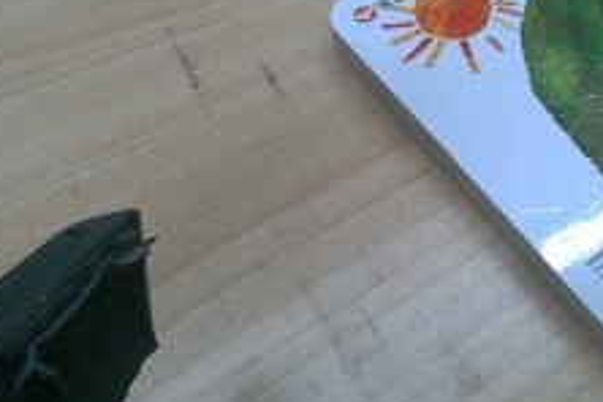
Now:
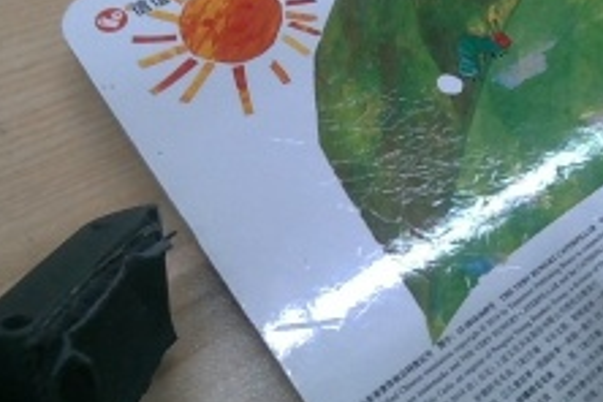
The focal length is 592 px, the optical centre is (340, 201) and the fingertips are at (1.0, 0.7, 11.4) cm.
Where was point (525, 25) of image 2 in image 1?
out of view
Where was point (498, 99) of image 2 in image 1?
out of view
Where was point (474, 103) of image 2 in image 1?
out of view
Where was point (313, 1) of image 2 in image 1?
out of view
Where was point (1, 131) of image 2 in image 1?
[288, 97]
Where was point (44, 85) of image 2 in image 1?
[313, 65]
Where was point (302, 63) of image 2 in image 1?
[511, 36]
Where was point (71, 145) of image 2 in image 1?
[340, 105]
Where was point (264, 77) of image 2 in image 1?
[484, 47]
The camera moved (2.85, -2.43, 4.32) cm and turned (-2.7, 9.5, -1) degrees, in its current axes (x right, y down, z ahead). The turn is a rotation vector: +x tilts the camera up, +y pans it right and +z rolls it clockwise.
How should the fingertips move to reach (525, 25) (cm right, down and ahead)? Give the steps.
Match in image 1: out of view, so can't triangulate
Depth by eye ≈ 13.1 cm
Right of the camera = (x − centre x) × depth / focal length = (525 − 340) × 13.1 / 592 = 4.1 cm
Down from the camera = (y − centre y) × depth / focal length = (25 − 201) × 13.1 / 592 = -3.9 cm
Offset = (right, down, depth) − fingertips = (4.1, -3.9, 13.1) − (1.0, 0.7, 11.4) = (3.1, -4.6, 1.7) cm
Between the fingers? no
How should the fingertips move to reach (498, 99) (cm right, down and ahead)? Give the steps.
Match in image 1: out of view, so can't triangulate
Depth by eye ≈ 12.2 cm
Right of the camera = (x − centre x) × depth / focal length = (498 − 340) × 12.2 / 592 = 3.3 cm
Down from the camera = (y − centre y) × depth / focal length = (99 − 201) × 12.2 / 592 = -2.1 cm
Offset = (right, down, depth) − fingertips = (3.3, -2.1, 12.2) − (1.0, 0.7, 11.4) = (2.3, -2.8, 0.8) cm
Between the fingers? no
